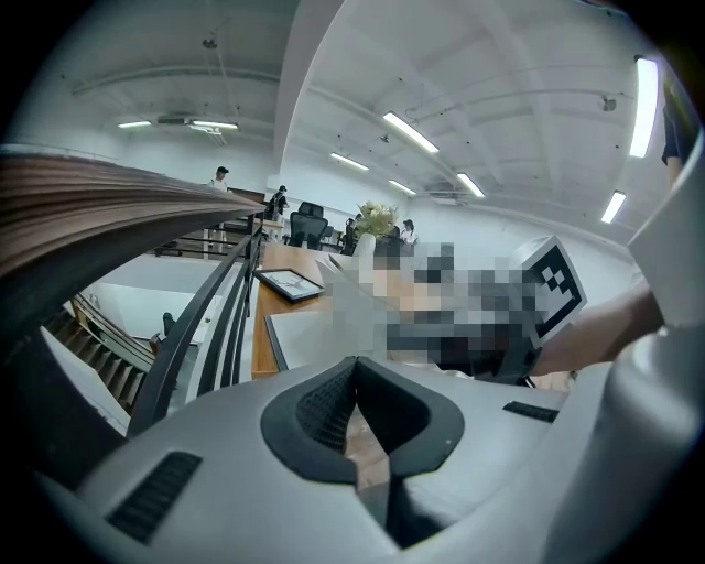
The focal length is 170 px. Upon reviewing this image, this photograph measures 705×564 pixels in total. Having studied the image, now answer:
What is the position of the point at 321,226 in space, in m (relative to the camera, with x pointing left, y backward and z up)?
(0.451, -2.205, 0.730)

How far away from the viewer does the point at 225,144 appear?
3.197 meters

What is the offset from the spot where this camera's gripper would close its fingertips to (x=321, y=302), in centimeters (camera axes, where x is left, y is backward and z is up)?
(9.6, -32.9, -0.8)

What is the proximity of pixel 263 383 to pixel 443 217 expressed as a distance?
6575 mm

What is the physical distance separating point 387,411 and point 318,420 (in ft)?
0.119

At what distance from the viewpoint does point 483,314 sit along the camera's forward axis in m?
0.121

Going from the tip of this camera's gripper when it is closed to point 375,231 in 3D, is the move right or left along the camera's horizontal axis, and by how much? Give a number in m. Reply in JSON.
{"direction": "right", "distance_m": 0.065}

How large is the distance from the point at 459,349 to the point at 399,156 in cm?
554.9

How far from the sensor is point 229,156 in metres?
3.414

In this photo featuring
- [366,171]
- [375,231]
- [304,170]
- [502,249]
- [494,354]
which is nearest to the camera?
[494,354]

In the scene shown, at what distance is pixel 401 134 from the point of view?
290.1 cm

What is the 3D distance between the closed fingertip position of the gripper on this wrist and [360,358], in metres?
0.010

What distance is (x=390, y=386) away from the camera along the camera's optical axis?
2.94 inches

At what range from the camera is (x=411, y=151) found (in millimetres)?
3662

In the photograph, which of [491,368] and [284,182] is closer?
[491,368]

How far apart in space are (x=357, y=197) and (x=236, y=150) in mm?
4159

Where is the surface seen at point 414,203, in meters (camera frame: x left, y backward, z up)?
(-2.410, -6.073, 3.035)

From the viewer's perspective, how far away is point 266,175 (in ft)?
13.592

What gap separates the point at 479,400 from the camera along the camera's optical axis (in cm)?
4.8

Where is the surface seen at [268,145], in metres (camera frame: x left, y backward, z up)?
(2.512, -3.786, 3.920)

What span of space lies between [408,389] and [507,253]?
5894 mm

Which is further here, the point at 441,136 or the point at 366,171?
the point at 366,171

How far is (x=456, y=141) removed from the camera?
273.8 cm

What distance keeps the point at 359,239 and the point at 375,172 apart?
6082mm

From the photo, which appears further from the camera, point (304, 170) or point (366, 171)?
point (366, 171)

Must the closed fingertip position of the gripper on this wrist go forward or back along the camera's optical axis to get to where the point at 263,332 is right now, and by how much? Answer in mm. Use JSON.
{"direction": "forward", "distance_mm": 156}

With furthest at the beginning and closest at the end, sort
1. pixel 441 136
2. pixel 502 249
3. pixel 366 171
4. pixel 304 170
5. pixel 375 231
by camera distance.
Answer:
pixel 366 171 → pixel 304 170 → pixel 502 249 → pixel 441 136 → pixel 375 231
